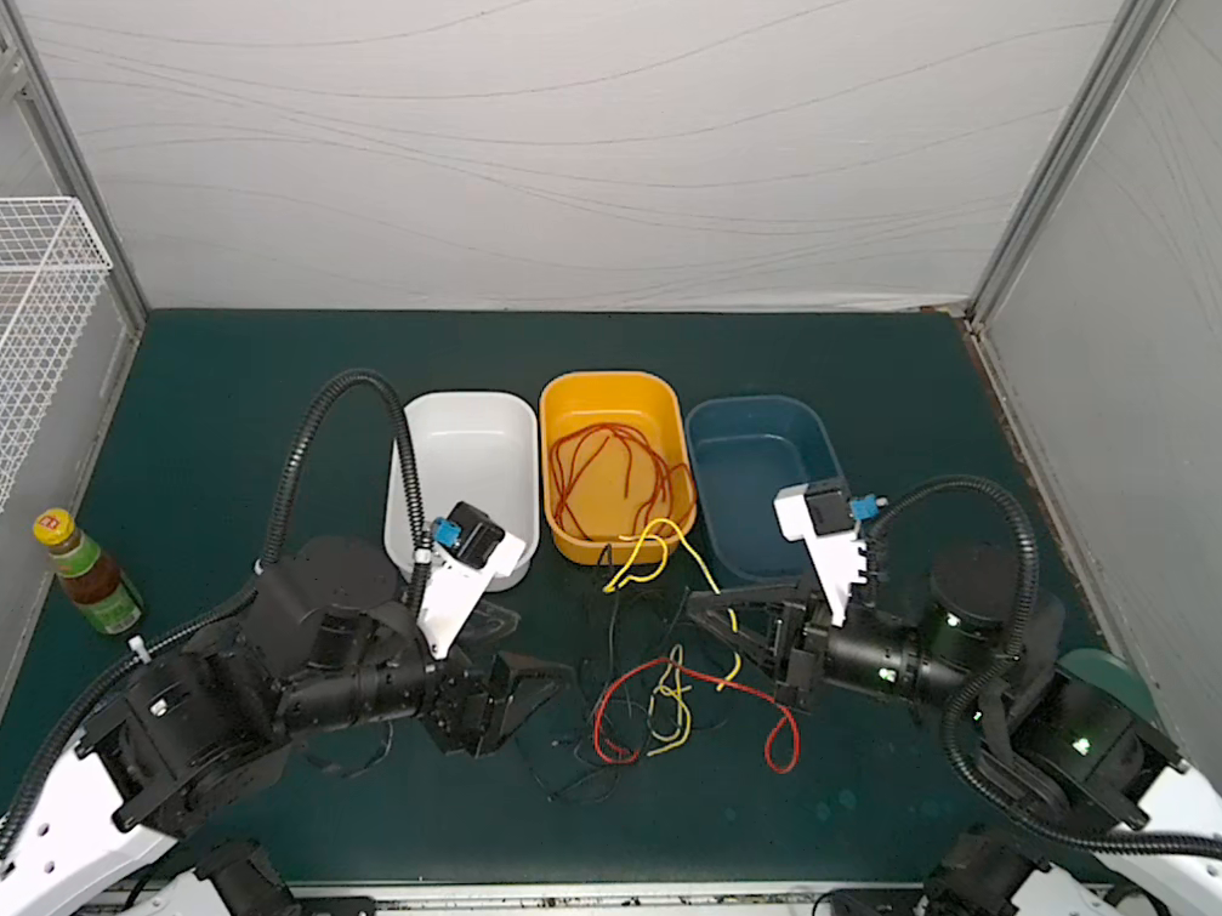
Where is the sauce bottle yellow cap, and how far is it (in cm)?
(87, 579), 84.0 cm
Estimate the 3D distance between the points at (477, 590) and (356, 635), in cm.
9.1
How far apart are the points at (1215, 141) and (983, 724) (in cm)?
67.2
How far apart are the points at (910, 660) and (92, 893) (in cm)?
49.3
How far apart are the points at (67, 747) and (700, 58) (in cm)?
86.5
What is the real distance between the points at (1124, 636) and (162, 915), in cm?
99.3
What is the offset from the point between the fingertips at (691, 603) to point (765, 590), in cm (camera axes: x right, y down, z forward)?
4.8, -1.6, -2.6
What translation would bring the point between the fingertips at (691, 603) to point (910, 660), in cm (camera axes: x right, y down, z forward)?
12.7, 1.7, -8.5
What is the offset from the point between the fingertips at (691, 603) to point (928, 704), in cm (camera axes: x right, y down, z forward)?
13.6, 4.3, -9.0
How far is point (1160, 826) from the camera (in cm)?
48.7
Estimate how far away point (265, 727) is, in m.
0.49
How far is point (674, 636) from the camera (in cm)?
94.1
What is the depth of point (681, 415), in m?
1.05
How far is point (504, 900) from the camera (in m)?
0.78
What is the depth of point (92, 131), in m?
1.04
